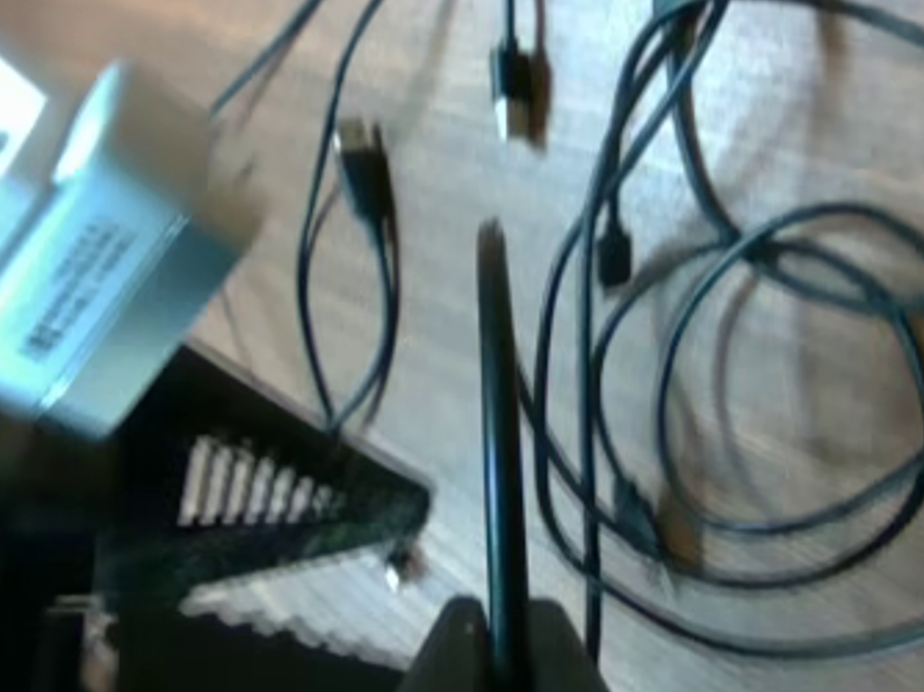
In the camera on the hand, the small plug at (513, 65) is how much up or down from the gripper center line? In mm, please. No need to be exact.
It's 23 mm up.
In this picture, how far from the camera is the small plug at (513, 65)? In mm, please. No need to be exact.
I'd say 288 mm.
